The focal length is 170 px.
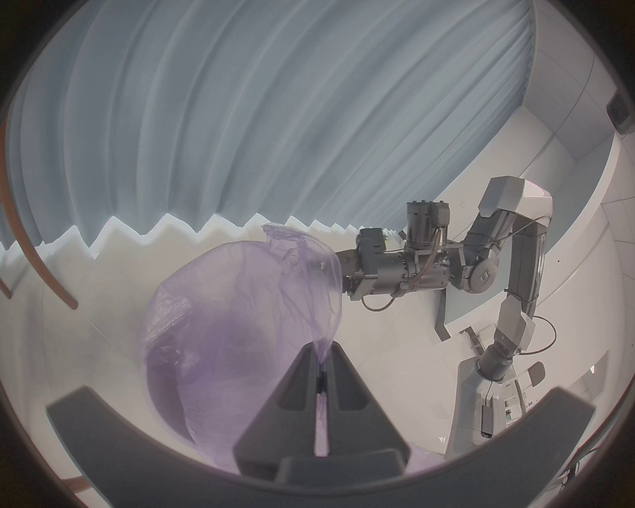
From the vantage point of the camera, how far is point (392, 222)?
69.79 inches

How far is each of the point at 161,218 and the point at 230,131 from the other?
0.401 metres

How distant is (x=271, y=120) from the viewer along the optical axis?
0.412m

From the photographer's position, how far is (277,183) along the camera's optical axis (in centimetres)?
67.3

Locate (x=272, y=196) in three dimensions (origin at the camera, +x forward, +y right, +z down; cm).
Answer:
(71.7, -19.6, -25.1)

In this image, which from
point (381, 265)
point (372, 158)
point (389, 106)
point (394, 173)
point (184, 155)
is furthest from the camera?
point (394, 173)

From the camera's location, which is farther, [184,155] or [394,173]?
[394,173]

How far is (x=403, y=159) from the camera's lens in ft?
2.877

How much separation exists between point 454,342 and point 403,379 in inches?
45.69

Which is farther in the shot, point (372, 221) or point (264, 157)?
point (372, 221)

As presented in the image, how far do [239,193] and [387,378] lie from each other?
3.245ft

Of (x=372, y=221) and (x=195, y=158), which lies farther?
(x=372, y=221)

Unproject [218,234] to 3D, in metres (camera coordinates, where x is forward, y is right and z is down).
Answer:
(0.624, -0.391, -0.077)

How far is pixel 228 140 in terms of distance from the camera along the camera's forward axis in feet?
1.236

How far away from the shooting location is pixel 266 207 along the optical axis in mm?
757

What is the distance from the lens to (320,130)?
0.518 metres

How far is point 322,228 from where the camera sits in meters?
1.112

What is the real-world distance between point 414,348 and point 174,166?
1433mm

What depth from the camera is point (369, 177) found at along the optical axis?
891 millimetres

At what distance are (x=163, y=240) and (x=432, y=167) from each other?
5.666ft

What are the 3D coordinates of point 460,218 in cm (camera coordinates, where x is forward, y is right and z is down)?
(174.8, 181.0, -45.1)

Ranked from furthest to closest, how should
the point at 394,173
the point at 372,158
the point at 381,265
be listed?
the point at 394,173 → the point at 372,158 → the point at 381,265

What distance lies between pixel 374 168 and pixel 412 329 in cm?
104.4
